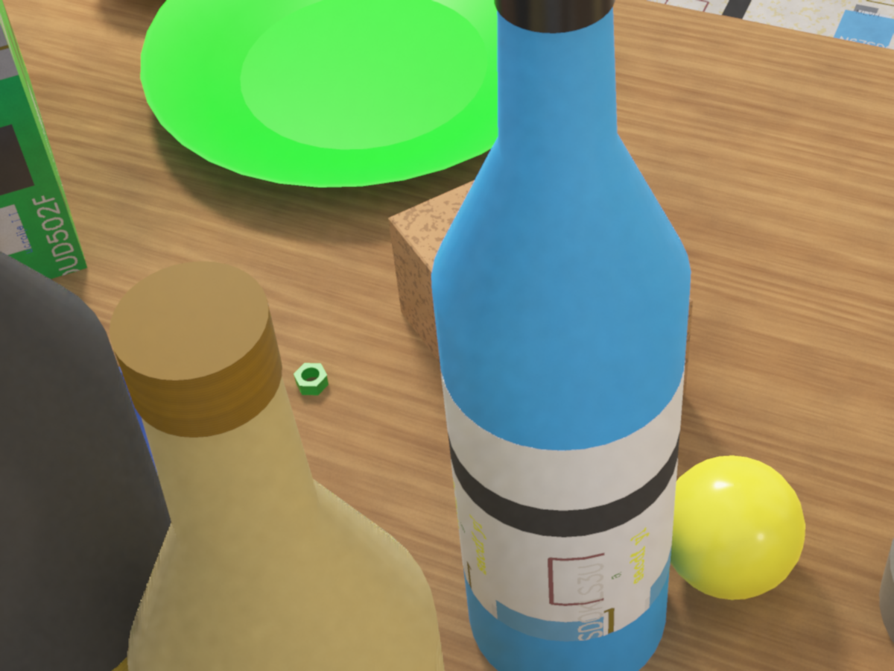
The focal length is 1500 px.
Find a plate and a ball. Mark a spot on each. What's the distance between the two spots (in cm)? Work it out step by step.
Plate: at (325, 86), depth: about 79.5 cm
Ball: at (735, 528), depth: about 54.1 cm
Gap in the image plane: about 26.2 cm
Depth gap = 79.5 - 54.1 = 25.4 cm
Total distance = sqrt(gap in the image plane^2 + depth gap^2) = sqrt(26.2^2 + 25.4^2) = 36.5 cm
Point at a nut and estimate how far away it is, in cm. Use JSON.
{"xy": [308, 373], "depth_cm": 66.5}
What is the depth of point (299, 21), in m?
0.834
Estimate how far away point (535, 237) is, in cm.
40.1
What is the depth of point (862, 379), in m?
0.645
